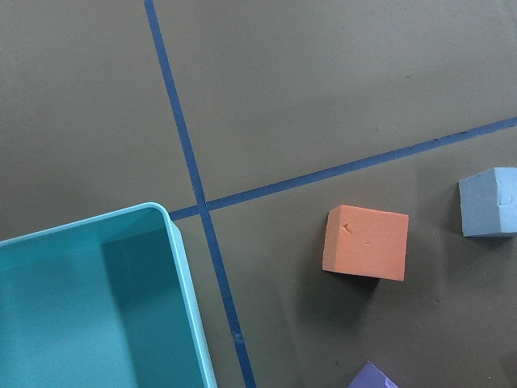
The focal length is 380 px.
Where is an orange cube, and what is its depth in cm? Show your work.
Position in the image: (365, 238)
Endpoints: (362, 274), (370, 209)
Size in the image = √((370 − 362)² + (274 − 209)²) = 65 px
Physical size ≈ 5.9 cm
Distance = focal length × physical size ÷ size in the image = 380 × 5.9 ÷ 65 = 34.5 cm
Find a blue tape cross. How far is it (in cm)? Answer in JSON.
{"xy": [221, 276], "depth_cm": 38.5}
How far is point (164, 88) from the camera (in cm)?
41.2
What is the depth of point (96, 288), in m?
0.375
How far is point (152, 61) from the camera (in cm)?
41.6
